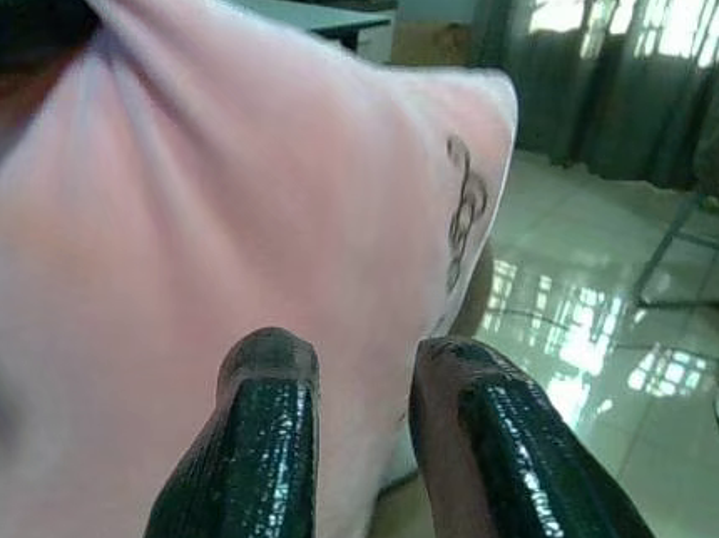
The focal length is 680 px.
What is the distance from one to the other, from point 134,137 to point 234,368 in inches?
5.65

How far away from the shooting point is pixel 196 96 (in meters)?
0.21

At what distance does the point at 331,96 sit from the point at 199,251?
72 mm

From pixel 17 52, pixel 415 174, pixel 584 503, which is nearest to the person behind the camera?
pixel 584 503

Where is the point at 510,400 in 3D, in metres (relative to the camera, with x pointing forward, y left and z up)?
(0.075, -0.016, -0.014)

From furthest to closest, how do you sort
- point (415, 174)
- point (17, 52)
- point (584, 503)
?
point (415, 174) > point (17, 52) > point (584, 503)

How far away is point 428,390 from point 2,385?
0.17 m

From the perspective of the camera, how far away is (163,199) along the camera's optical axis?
0.21 meters

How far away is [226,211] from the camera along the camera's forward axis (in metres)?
0.22

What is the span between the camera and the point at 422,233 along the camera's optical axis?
0.25 m

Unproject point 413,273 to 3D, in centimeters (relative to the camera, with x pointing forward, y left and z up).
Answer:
(25.3, -2.0, -0.2)

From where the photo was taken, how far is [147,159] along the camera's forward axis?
0.676 feet

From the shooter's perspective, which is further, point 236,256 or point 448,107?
point 448,107

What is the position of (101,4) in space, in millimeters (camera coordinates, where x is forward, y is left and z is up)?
(204, 78, 79)

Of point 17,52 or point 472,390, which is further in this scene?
point 17,52

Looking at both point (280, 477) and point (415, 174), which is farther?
point (415, 174)

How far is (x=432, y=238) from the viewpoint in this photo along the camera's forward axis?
10.16 inches

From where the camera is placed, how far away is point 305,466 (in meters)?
0.07

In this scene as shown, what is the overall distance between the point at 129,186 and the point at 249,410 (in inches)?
5.94

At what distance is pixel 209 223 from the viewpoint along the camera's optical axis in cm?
21.7

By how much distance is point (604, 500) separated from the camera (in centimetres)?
6.5

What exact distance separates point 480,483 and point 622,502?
1.4cm
